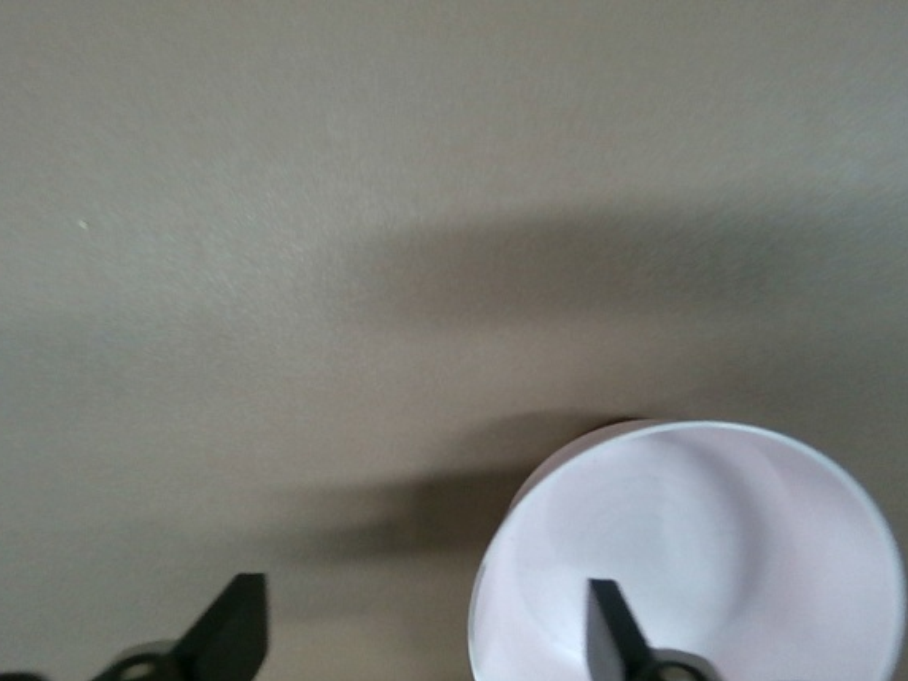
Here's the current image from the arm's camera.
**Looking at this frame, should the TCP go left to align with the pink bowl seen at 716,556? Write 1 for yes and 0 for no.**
0

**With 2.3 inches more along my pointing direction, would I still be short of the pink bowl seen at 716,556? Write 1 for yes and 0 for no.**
0

